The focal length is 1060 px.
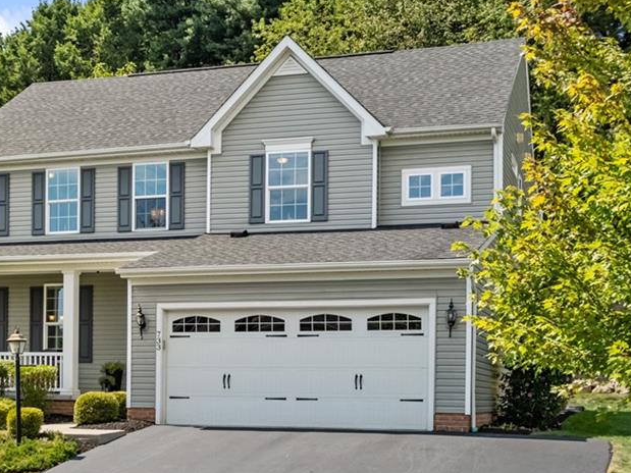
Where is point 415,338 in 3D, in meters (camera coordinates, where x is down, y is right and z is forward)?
(1.88, 1.82, 19.68)

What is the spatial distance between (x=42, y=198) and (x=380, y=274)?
10.1 meters

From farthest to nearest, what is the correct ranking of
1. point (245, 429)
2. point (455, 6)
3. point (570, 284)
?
1. point (455, 6)
2. point (245, 429)
3. point (570, 284)

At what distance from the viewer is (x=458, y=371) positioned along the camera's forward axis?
19.3 meters

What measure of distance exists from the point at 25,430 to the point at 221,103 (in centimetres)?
1055

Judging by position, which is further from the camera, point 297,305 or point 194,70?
point 194,70

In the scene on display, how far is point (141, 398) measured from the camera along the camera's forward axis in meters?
20.8

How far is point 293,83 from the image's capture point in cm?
2321

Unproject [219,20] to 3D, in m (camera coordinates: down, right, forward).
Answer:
(-9.51, -4.23, 46.83)

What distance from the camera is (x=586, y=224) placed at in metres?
12.6

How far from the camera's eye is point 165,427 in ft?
66.4

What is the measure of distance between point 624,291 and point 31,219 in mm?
17608

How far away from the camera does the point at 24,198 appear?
25973 mm

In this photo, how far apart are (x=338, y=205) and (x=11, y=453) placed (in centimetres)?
900

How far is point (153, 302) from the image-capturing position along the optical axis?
2113cm

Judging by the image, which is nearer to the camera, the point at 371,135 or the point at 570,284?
the point at 570,284

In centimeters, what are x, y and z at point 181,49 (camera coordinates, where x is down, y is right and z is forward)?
(-838, -598, 4744)

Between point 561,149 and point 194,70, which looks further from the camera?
point 194,70

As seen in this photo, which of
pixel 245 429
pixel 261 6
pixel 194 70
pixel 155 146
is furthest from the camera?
pixel 261 6

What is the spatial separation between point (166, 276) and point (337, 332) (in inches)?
143

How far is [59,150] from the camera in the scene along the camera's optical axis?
25.5 m

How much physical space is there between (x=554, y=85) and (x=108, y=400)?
11461mm

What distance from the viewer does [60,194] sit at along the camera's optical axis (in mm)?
25702
